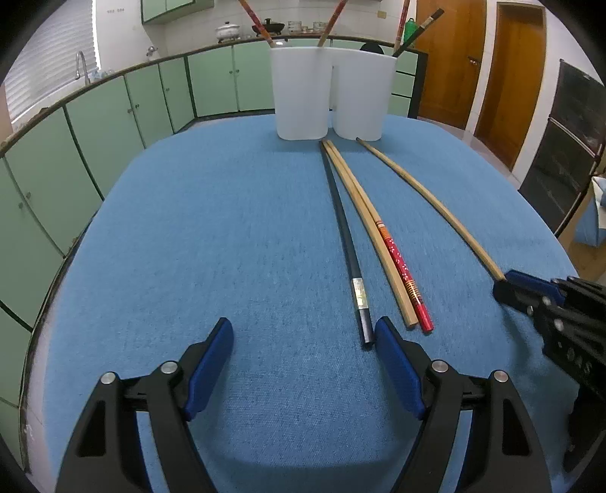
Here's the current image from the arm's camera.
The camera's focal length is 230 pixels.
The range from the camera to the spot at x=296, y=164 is 8.8 inches.
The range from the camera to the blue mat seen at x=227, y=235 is 6.4 inches.
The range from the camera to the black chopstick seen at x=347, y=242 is 6.1 inches.
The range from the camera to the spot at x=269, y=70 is 58.1 inches.
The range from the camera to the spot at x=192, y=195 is 7.6 inches.
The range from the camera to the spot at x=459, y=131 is 75.8 inches.
